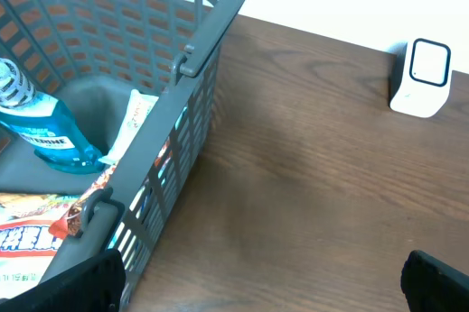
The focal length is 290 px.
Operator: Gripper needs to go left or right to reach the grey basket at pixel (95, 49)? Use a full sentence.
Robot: To line up with the grey basket at pixel (95, 49), the gripper must shift left.
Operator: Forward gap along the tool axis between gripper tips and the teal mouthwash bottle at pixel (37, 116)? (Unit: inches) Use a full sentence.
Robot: The approach-axis offset between the TCP and the teal mouthwash bottle at pixel (37, 116) is 7.8 inches.
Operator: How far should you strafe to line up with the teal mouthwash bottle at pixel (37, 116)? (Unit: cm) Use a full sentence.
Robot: For the fingers to line up with the teal mouthwash bottle at pixel (37, 116), the hand should shift 21.5 centimeters left.
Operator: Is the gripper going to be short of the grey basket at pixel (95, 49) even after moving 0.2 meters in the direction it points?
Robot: yes
